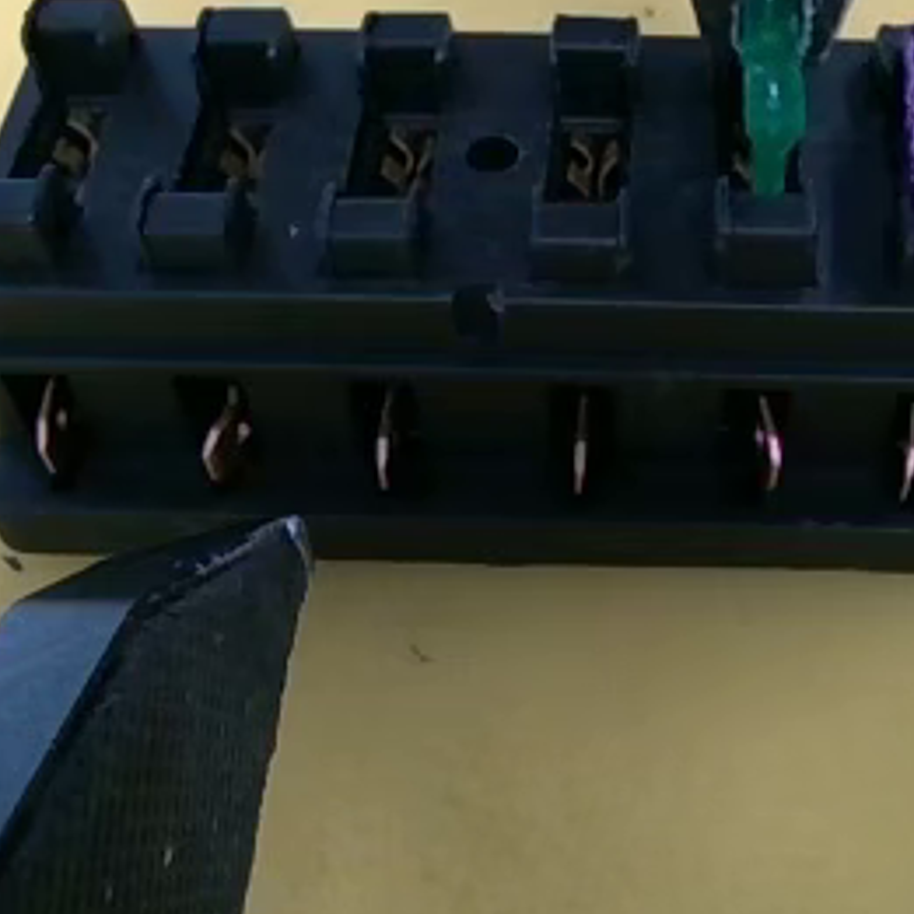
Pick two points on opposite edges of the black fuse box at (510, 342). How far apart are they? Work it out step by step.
Real size ≈ 4.7 cm
Opposite edges: (505, 562), (517, 37)
Size in the image = √((517 − 505)² + (562 − 37)²) = 525 px
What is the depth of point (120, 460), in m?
0.122
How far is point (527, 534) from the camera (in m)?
0.120
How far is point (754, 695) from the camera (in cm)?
11.8
